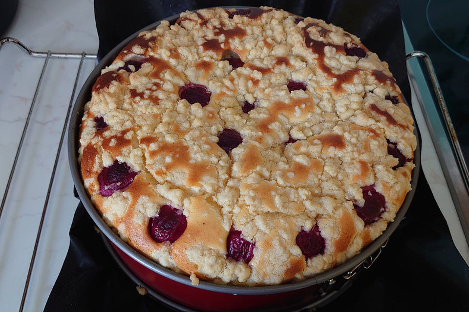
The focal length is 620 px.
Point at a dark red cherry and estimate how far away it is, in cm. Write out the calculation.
Location: (371, 205)
Edge pixels: (367, 224), (373, 184)
Size in the image = √((373 − 367)² + (224 − 184)²) = 40 px
Real size ≈ 2.9 cm
Distance = focal length × real size ÷ size in the image = 620 × 2.9 ÷ 40 = 45.0 cm
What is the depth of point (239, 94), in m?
0.487
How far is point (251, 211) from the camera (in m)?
0.421
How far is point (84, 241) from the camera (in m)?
0.528
